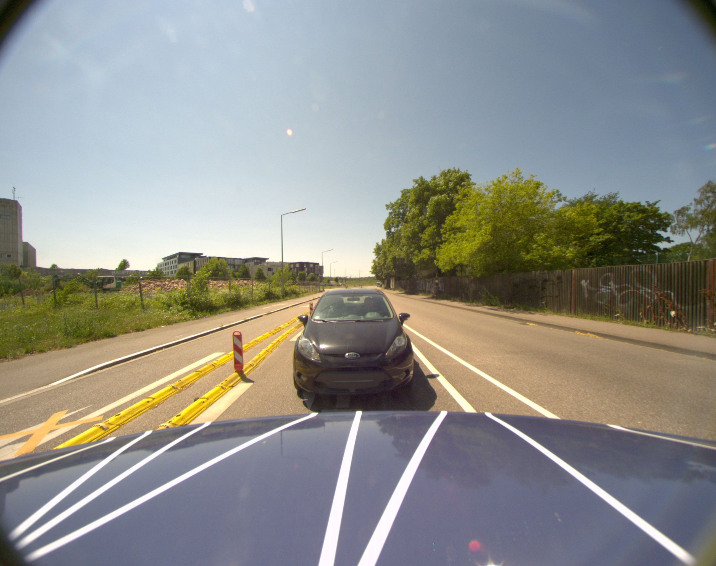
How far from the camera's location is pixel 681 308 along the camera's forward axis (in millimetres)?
7489

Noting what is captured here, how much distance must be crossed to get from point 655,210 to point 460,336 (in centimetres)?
5968

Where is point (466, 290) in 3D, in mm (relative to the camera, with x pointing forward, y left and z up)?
(20071, -8543, -359)

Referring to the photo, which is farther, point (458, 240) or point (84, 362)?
point (458, 240)

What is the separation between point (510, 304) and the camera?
15012 millimetres

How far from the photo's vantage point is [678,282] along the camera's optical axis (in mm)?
7561

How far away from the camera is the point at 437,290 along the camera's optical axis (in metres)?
25.7

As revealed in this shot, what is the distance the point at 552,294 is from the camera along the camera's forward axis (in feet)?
39.5

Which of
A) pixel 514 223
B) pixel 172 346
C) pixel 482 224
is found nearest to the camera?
pixel 172 346

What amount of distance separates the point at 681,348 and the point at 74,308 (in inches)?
1004

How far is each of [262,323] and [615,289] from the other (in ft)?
46.1

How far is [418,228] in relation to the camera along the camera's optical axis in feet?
78.2

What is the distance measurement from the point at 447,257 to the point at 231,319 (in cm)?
1511

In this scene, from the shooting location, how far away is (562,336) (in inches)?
325

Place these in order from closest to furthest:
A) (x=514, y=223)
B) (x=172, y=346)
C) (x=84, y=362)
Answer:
(x=84, y=362), (x=172, y=346), (x=514, y=223)

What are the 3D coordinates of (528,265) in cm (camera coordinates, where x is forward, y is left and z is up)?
(1356, -912, 110)

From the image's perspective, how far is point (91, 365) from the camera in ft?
17.7

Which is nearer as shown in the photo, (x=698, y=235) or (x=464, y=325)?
(x=464, y=325)

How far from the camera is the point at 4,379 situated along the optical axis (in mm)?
4650

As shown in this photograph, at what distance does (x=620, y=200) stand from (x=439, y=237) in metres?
46.1

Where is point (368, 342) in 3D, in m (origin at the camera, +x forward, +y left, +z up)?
(3.32, -0.12, -0.75)

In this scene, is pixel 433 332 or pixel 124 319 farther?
pixel 124 319

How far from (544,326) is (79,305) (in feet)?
80.7
